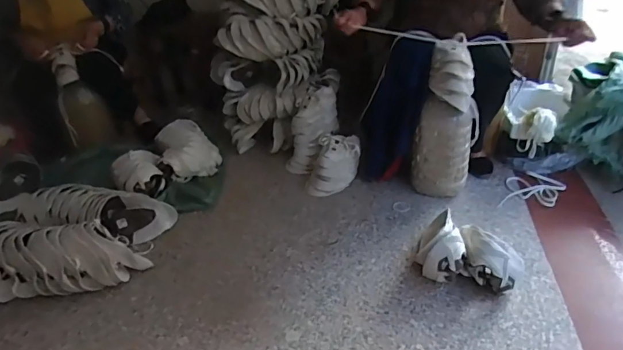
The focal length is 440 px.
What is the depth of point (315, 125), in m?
1.608
